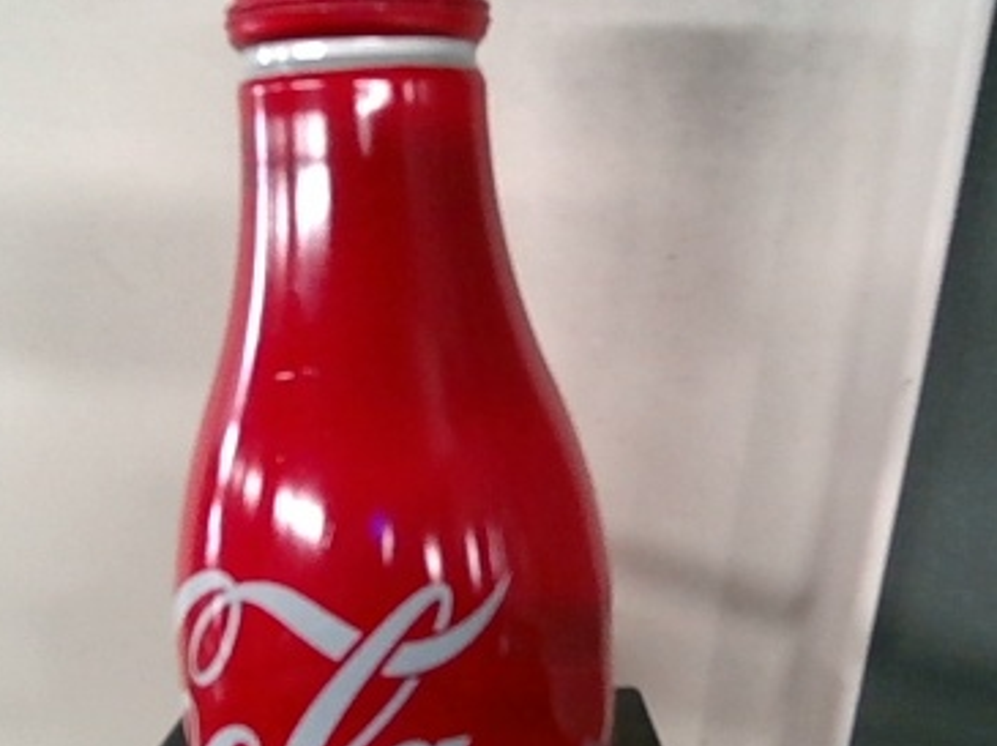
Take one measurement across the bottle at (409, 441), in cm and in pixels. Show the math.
Real size ≈ 4.0 cm
Opposite edges: (199, 447), (575, 438)
Size in the image = √((575 - 199)² + (447 - 438)²) = 376 px
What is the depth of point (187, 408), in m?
0.204
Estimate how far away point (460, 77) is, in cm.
10.6
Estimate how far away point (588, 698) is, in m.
0.115
